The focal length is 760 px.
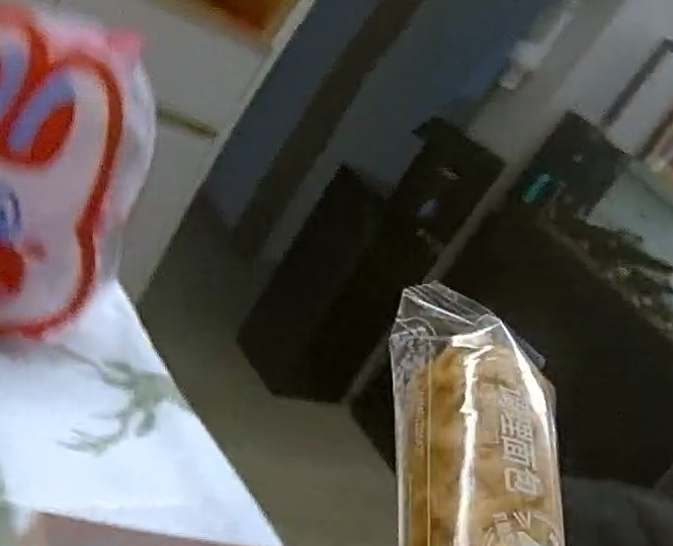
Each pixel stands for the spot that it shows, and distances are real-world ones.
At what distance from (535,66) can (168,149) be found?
1.336 metres

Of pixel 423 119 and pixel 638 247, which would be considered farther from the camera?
pixel 423 119

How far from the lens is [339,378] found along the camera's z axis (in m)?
2.495

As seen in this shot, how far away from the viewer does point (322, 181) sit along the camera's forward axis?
10.031 feet

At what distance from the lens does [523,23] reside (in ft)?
7.666

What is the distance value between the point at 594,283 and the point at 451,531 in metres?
1.952

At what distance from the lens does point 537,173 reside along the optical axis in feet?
7.225

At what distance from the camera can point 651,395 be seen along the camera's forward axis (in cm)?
174.8

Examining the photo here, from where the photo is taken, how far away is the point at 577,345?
6.388ft

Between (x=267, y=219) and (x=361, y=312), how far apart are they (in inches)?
37.55

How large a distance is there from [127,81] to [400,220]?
190.5 cm

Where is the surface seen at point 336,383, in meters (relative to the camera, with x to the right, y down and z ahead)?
(-0.001, 0.364, 2.494)

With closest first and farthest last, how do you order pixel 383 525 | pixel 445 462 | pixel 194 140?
pixel 445 462 → pixel 194 140 → pixel 383 525

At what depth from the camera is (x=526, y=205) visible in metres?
2.186

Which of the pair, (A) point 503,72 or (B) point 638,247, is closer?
(B) point 638,247

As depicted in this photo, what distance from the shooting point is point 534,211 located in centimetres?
216.2

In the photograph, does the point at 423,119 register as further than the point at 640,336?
Yes

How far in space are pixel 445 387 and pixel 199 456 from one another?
1.183 ft

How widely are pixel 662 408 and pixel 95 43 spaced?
1658 millimetres

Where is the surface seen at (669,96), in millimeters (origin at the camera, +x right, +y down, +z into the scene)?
(1100, -645, 2380)

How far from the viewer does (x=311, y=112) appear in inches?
124.87

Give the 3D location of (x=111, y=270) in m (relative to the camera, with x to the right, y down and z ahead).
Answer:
(-0.151, -0.006, 0.496)

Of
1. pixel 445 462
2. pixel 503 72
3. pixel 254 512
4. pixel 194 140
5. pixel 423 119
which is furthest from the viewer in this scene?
pixel 423 119
